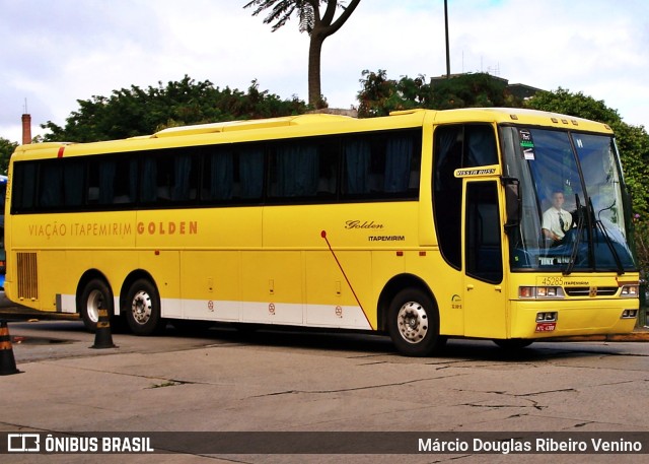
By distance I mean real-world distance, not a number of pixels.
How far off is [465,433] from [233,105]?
45.4m

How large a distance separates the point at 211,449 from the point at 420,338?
25.4 feet

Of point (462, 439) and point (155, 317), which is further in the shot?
point (155, 317)

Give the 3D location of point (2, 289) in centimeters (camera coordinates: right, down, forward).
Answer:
(-978, 176, 3591)

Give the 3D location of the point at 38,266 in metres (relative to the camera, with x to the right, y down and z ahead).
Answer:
(-5.92, 0.71, 24.42)

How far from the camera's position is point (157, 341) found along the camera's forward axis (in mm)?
21219

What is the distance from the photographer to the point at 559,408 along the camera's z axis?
1176cm

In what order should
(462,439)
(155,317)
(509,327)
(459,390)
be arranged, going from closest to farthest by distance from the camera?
(462,439), (459,390), (509,327), (155,317)

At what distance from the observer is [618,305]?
16.9 meters

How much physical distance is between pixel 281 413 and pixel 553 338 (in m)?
7.34

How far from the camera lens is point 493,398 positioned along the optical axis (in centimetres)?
1260

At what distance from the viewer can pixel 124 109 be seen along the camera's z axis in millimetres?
58625

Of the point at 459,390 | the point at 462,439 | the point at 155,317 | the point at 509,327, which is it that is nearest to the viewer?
the point at 462,439

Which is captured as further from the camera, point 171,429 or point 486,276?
point 486,276

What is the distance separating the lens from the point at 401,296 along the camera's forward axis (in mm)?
17688

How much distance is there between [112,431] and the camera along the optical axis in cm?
1105

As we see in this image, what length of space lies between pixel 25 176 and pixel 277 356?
9.42 meters

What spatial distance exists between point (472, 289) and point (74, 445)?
7.66 m

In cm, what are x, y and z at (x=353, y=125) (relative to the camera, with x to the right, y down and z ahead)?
(46, -168, 1869)

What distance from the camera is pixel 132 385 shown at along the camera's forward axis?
14.4 metres

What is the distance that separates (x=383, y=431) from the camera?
10.6 m

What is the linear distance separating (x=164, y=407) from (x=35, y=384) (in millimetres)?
2821

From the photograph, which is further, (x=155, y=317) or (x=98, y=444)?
(x=155, y=317)
